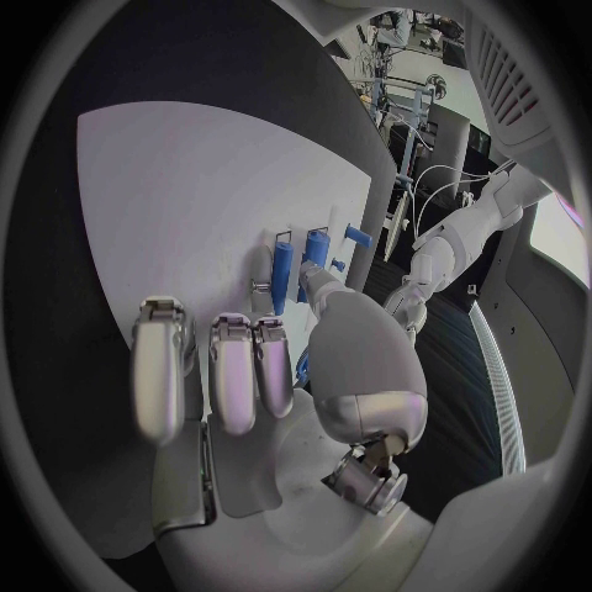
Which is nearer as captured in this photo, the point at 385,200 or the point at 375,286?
the point at 385,200

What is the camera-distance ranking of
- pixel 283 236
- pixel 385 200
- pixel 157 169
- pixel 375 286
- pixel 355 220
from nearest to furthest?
1. pixel 157 169
2. pixel 283 236
3. pixel 355 220
4. pixel 385 200
5. pixel 375 286

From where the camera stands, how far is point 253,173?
0.102 meters

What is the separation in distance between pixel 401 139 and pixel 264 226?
218.5cm

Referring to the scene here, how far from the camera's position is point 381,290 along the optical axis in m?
1.818

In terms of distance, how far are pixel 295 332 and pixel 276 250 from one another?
0.147 metres

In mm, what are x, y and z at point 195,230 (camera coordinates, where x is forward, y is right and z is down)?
(86, -57, -31)

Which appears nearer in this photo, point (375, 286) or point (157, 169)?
point (157, 169)

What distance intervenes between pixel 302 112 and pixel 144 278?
15.4cm

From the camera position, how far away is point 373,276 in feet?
6.256

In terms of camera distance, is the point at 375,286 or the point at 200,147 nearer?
the point at 200,147

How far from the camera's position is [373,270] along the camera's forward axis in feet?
6.412

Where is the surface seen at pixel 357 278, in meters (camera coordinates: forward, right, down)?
(0.519, 0.214, -0.046)

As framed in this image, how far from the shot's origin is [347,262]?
0.339 meters

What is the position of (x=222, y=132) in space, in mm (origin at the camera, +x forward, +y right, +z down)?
(74, -40, -76)

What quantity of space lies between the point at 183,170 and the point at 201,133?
2.0 centimetres

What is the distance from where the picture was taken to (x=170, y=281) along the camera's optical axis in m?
0.084

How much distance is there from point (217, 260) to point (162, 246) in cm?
3.9

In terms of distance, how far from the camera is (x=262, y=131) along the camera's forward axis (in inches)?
3.64

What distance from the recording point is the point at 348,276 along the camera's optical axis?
0.418 m

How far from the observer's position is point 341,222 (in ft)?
0.766

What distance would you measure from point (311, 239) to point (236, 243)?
0.069 metres

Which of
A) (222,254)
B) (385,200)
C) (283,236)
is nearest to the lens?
(222,254)
